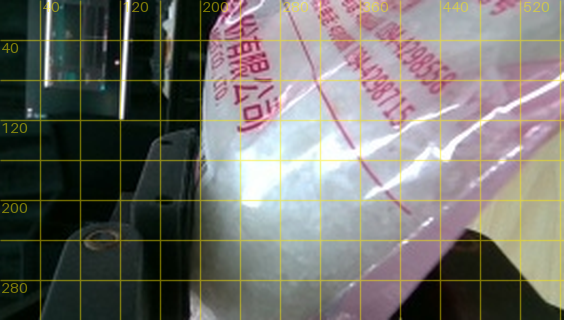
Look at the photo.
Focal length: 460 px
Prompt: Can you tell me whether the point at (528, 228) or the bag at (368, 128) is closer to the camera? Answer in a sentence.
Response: Comparing how far the point at (528, 228) and the bag at (368, 128) are from the camera, the nearer is the bag at (368, 128).

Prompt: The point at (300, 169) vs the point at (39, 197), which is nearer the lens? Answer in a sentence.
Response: Between the point at (300, 169) and the point at (39, 197), the one closer to the camera is the point at (300, 169).

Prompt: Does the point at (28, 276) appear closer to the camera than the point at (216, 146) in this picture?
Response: no

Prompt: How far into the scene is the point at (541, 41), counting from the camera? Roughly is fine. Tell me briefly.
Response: The depth of the point at (541, 41) is 66 mm.

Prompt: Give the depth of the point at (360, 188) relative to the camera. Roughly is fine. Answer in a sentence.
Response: From the lens, the point at (360, 188) is about 69 mm away.

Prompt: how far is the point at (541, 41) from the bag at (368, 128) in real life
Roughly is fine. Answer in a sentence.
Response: From the bag at (368, 128) to the point at (541, 41) it is 24 mm.

